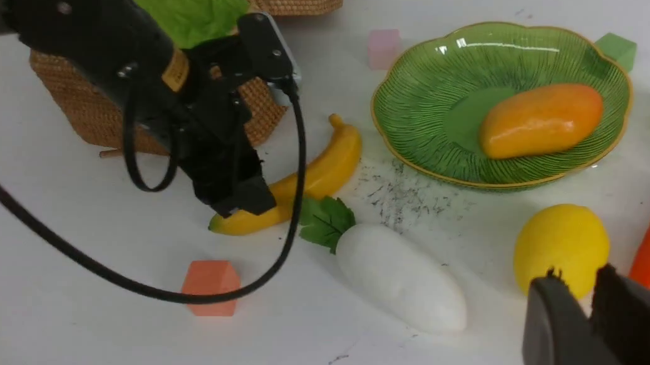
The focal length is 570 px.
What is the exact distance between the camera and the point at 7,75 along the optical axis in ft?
2.921

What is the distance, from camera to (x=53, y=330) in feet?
1.770

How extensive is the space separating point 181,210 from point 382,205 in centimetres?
21.4

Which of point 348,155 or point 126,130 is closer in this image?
point 126,130

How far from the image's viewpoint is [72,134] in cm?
74.4

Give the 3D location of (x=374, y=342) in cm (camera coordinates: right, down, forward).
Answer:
(4.0, 12.8, 45.5)

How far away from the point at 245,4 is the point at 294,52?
0.128 meters

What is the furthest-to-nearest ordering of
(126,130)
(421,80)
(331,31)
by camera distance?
(331,31), (421,80), (126,130)

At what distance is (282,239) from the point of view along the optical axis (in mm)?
547

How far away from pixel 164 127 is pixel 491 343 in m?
0.288

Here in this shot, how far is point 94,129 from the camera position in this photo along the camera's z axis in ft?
2.233

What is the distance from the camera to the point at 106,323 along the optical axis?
0.531 meters

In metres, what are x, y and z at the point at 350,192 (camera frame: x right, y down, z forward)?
(0.026, 0.010, 0.569)

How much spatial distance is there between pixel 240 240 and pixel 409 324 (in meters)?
0.196

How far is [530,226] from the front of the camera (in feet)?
1.401

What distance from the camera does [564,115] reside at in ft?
1.550

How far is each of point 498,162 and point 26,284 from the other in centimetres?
48.3

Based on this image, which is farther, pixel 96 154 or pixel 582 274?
pixel 96 154

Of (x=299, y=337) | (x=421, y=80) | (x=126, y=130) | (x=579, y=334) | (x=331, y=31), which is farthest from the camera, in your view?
(x=331, y=31)

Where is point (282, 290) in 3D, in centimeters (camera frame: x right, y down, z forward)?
(-3.8, 9.7, 50.9)

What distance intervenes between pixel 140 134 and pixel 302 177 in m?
0.221

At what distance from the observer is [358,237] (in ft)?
1.526

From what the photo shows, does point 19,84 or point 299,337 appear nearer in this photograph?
point 299,337
